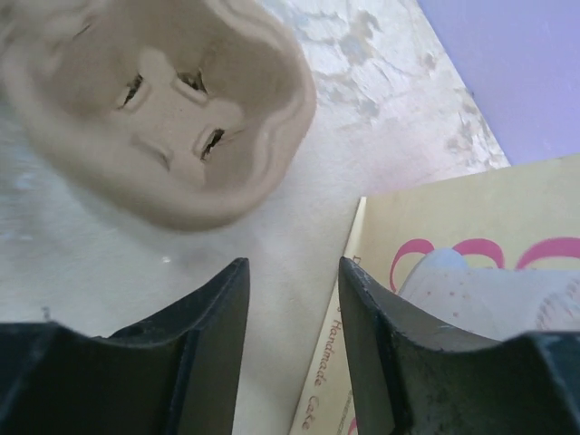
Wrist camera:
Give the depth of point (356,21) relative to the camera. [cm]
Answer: Roughly 26.9 cm.
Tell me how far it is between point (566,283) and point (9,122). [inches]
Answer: I'd say 9.8 in.
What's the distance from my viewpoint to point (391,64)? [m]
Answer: The depth is 0.280 m.
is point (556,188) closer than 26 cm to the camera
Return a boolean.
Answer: True
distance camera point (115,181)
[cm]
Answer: The camera is 12.9 cm from point (115,181).
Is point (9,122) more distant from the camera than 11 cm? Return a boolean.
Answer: True
